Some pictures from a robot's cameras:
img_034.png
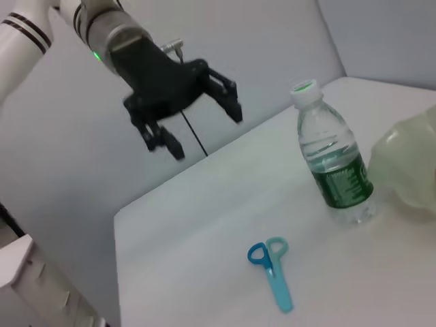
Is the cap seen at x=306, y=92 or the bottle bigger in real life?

the bottle

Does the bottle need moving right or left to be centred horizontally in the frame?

left

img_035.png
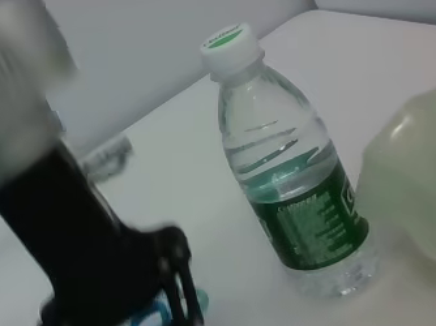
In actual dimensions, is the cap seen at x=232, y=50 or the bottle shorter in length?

the cap

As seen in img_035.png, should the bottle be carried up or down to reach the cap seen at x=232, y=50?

up

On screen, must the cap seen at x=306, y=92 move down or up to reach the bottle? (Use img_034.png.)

down

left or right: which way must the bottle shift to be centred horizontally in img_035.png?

left

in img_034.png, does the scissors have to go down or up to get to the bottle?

up

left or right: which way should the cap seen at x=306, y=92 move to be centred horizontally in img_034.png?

left

